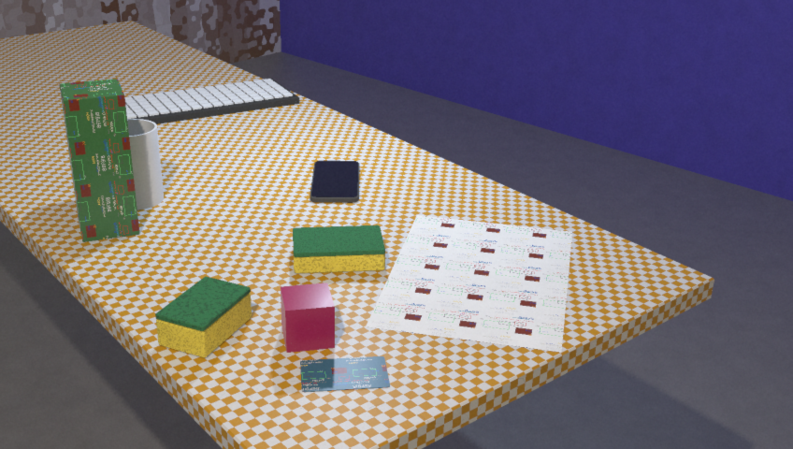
**Depth to pixel (691, 234), please. Measure in feet. Reply in plain English.**
Pixel (691, 234) has a depth from the camera of 9.3 feet.

**Check: the card @ (344, 374) nearer than 4 feet to camera?**
yes

**What is the distance between the camera and pixel (544, 408) (feet)? Reply in plain English.**
The depth of pixel (544, 408) is 6.6 feet.

**Depth reading at pixel (669, 358) (feet)? Reply in plain English.**
The estimated depth of pixel (669, 358) from the camera is 7.3 feet.

